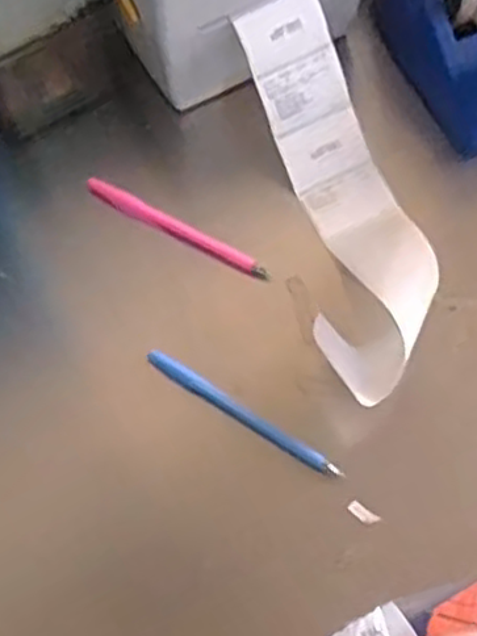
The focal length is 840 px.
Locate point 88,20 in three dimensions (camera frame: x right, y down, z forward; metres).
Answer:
(-0.110, -0.213, 0.657)

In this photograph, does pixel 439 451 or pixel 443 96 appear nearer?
pixel 439 451

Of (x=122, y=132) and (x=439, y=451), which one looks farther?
(x=122, y=132)

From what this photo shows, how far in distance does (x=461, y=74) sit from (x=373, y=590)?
37.5 cm

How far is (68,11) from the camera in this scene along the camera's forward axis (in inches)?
24.54

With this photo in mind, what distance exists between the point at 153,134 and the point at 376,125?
18.3 cm

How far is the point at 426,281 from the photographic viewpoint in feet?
1.959

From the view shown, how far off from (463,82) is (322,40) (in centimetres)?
10.6

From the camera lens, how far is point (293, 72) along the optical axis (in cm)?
63.9

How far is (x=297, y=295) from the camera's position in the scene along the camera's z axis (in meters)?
0.617

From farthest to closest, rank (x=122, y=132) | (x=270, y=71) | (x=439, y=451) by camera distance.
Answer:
(x=122, y=132)
(x=270, y=71)
(x=439, y=451)

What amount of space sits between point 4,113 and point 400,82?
31.9cm

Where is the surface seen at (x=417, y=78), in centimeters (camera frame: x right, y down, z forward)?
(13.9, -18.3, 69.7)

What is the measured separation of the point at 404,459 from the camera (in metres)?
0.560

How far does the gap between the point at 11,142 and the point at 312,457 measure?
1.215ft

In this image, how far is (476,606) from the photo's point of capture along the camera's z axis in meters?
0.454

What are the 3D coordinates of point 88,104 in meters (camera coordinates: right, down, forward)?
(-0.120, -0.166, 0.703)

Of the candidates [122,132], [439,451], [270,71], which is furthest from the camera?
[122,132]

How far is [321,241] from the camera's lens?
2.076ft

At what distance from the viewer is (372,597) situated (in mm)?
527

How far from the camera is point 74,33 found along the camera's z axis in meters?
0.664

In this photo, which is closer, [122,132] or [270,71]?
[270,71]

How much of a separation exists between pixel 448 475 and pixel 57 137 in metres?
0.420
